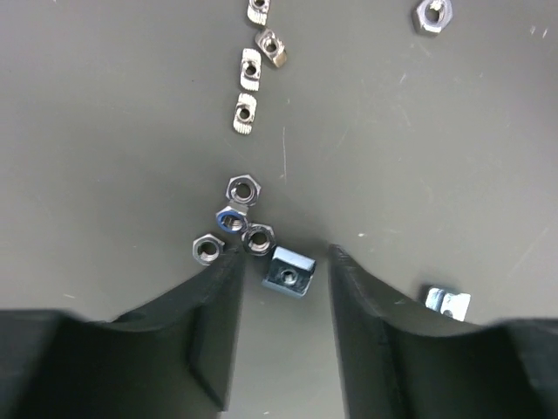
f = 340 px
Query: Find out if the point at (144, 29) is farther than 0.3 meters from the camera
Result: Nope.
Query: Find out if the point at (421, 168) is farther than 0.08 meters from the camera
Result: Yep.
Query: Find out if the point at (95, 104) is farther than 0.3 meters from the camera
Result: Nope.
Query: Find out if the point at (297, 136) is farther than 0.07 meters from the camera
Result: Yep.
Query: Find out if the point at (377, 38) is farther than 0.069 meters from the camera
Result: Yep.
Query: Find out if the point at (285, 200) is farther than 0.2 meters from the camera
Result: Nope.
